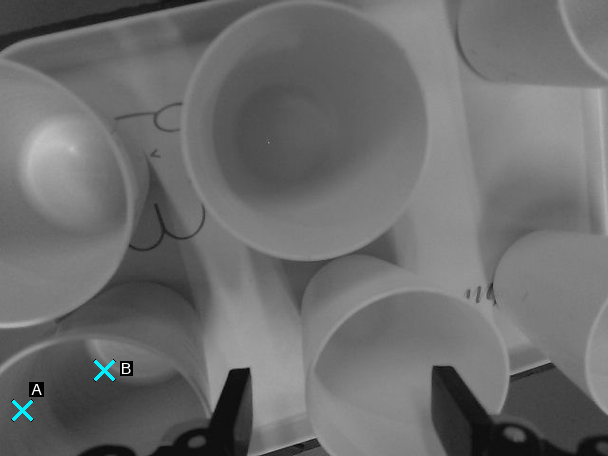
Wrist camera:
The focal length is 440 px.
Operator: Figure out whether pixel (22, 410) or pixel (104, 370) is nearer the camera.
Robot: The closer one is pixel (22, 410).
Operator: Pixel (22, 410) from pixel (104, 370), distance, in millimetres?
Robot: About 57 millimetres apart.
